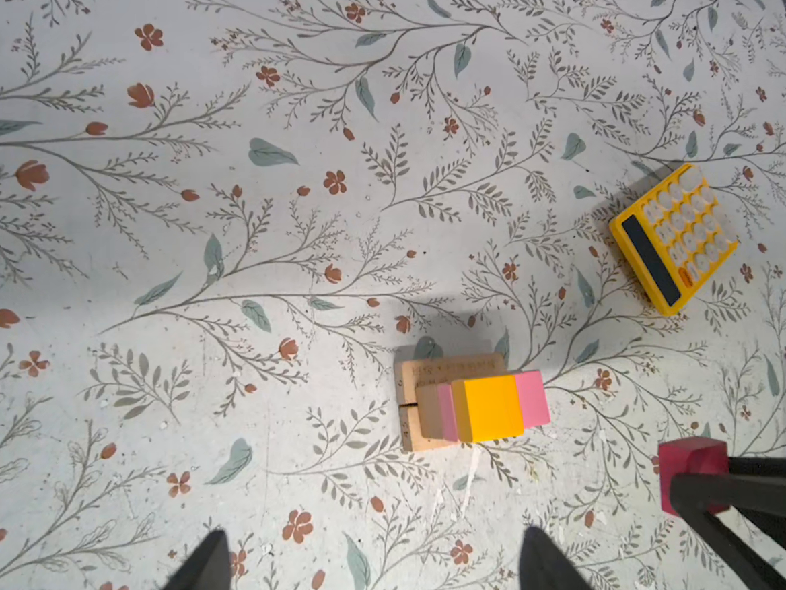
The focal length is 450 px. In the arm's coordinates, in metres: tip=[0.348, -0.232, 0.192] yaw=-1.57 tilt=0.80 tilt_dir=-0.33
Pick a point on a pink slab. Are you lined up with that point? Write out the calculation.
Pink slab: pixel (532, 398)
Spot straight below the gripper: (270, 481)
Offset right in the picture ≈ 0.135 m
Offset up in the picture ≈ 0.041 m
Picture right, in the arm's axes = (cos(yaw), sin(yaw)) = (cos(-1.57), sin(-1.57)) = (0.001, -1.000)
Picture up, in the arm's axes = (-sin(yaw), cos(yaw)) = (1.000, 0.001)
Move = offset right × picture right + offset up × picture up = 0.135 × (0.001, -1.000) + 0.041 × (1.000, 0.001) = (0.041, -0.135) m
Target = tip + move = (0.348, -0.232) + (0.041, -0.135) = (0.389, -0.367) m
Distance to move = √(0.041² + (-0.135)²) = 0.141 m
Lined up (within 0.02 m)? 0.141 ≥ 0.02, so no
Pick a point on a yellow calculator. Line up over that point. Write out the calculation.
Yellow calculator: pixel (676, 238)
Spot straight below the gripper: (270, 481)
Offset right in the picture ≈ 0.328 m
Offset up in the picture ≈ 0.171 m
Picture right, in the arm's axes = (cos(yaw), sin(yaw)) = (cos(-1.57), sin(-1.57)) = (0.001, -1.000)
Picture up, in the arm's axes = (-sin(yaw), cos(yaw)) = (1.000, 0.001)
Move = offset right × picture right + offset up × picture up = 0.328 × (0.001, -1.000) + 0.171 × (1.000, 0.001) = (0.171, -0.328) m
Target = tip + move = (0.348, -0.232) + (0.171, -0.328) = (0.519, -0.560) m
Distance to move = √(0.171² + (-0.328)²) = 0.370 m
Lined up already (within 0.02 m)? 0.370 ≥ 0.02, so no
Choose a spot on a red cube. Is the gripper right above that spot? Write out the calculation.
Red cube: pixel (694, 454)
Spot straight below the gripper: (270, 481)
Offset right in the picture ≈ 0.180 m
Offset up in the picture ≈ 0.014 m
Picture right, in the arm's axes = (cos(yaw), sin(yaw)) = (cos(-1.57), sin(-1.57)) = (0.001, -1.000)
Picture up, in the arm's axes = (-sin(yaw), cos(yaw)) = (1.000, 0.001)
Move = offset right × picture right + offset up × picture up = 0.180 × (0.001, -1.000) + 0.014 × (1.000, 0.001) = (0.014, -0.180) m
Target = tip + move = (0.348, -0.232) + (0.014, -0.180) = (0.362, -0.412) m
Distance to move = √(0.014² + (-0.180)²) = 0.181 m
Lined up (within 0.02 m)? 0.181 ≥ 0.02, so no
